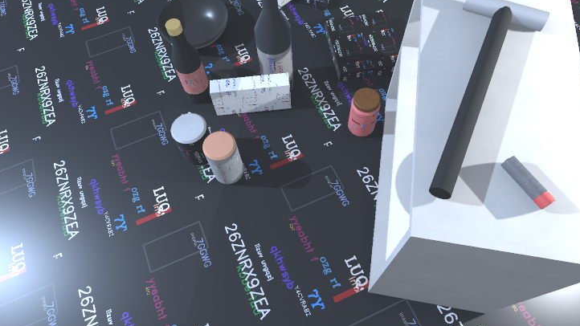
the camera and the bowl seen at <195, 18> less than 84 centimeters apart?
no

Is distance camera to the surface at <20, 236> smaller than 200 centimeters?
yes

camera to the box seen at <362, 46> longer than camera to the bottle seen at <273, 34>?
yes

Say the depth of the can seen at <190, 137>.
About 82.8 centimeters from the camera.

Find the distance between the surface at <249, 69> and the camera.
104.2 centimeters, roughly.

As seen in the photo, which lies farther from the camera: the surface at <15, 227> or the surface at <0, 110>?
Probably the surface at <0, 110>.

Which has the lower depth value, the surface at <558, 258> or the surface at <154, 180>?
That would be the surface at <558, 258>.

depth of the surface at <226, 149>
It's about 79.8 centimeters away.

